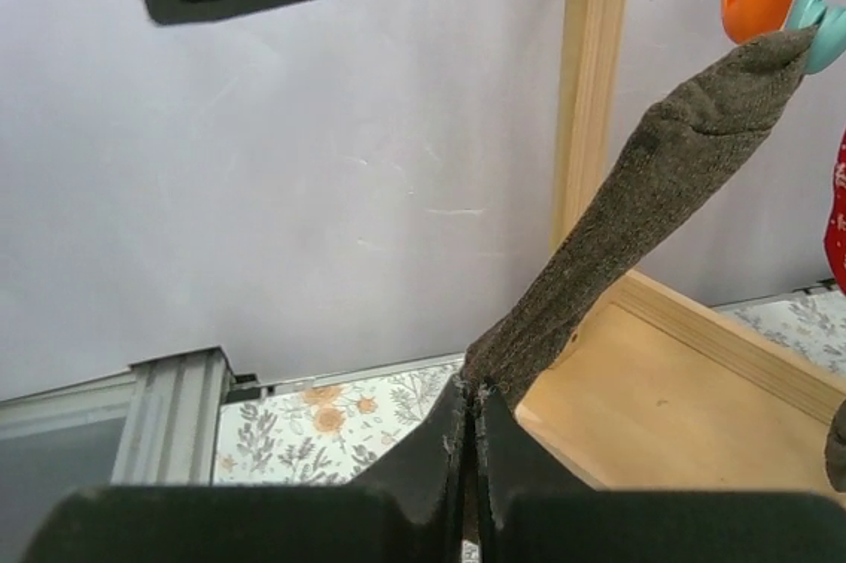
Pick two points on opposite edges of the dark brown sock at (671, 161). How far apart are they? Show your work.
True size ≈ 10.6 cm
Edge pixels: (466, 381), (794, 31)
Size in pixels = √((794 − 466)² + (381 − 31)²) = 480 px
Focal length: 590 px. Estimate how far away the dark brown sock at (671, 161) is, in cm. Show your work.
Depth = focal length × true size ÷ size in pixels = 590 × 10.6 ÷ 480 = 13.0 cm
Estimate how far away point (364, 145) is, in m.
0.507
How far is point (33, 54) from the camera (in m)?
0.414
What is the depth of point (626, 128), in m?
0.545
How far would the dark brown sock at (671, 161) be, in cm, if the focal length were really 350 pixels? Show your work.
Depth = focal length × true size ÷ size in pixels = 350 × 10.6 ÷ 480 = 7.7 cm
